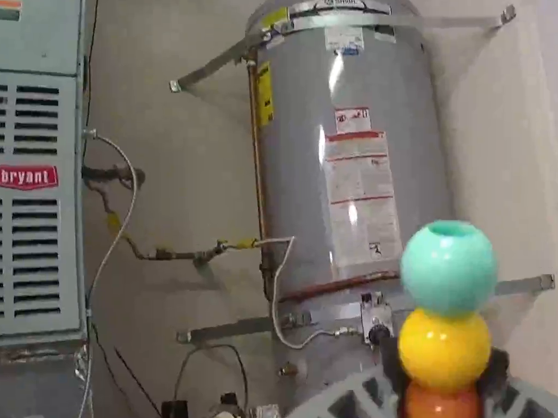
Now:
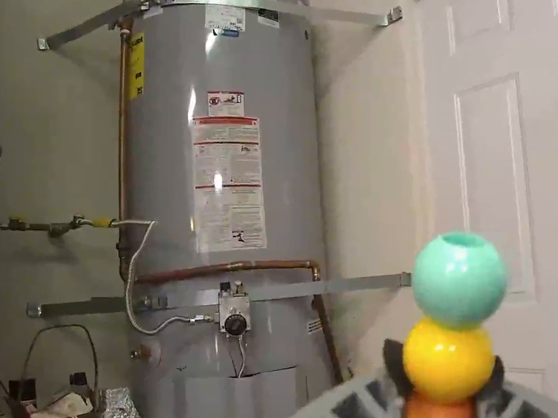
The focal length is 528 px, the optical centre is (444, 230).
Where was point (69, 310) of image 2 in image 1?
[218, 333]
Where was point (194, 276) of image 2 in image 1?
[335, 290]
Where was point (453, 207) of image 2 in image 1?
out of view
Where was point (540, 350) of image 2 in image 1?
out of view
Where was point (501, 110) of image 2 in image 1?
out of view
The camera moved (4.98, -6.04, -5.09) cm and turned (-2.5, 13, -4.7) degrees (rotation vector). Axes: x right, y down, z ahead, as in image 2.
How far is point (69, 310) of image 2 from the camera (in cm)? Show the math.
Match in image 1: (218, 333)
Lens distortion: too large to triangulate
Depth ≈ 148.0 cm
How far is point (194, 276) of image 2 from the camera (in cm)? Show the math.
Match in image 1: (335, 290)
Lens distortion: too large to triangulate
Depth ≈ 137.7 cm
